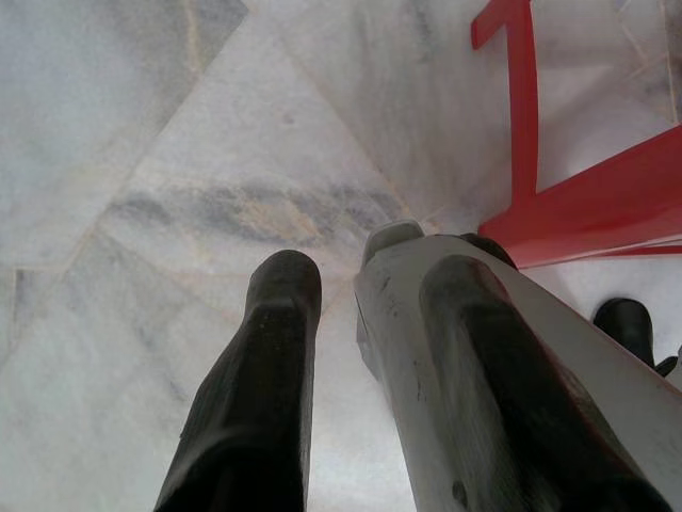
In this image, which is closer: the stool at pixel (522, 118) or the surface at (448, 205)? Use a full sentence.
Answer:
Checking the stool at pixel (522, 118) against the surface at (448, 205), the one with less depth is the stool at pixel (522, 118).
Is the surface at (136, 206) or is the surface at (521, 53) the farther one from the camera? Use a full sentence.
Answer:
For the surface at (136, 206) versus the surface at (521, 53), the deeper object is the surface at (136, 206).
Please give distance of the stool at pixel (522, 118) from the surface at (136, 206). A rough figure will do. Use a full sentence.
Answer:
distance from the stool at pixel (522, 118) to the surface at (136, 206) is roughly 47 centimetres
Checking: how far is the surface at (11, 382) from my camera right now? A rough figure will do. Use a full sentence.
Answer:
The distance from the camera to the surface at (11, 382) is 56 centimetres.
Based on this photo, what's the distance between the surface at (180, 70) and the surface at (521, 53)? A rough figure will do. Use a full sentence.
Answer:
The distance of the surface at (180, 70) from the surface at (521, 53) is about 41 centimetres.
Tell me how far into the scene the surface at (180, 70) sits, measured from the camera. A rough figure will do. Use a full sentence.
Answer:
In this image, the depth of the surface at (180, 70) is roughly 54 centimetres.
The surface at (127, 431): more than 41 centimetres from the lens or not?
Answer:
yes
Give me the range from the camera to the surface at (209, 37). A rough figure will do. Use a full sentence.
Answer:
The surface at (209, 37) lies at roughly 54 centimetres from the camera.
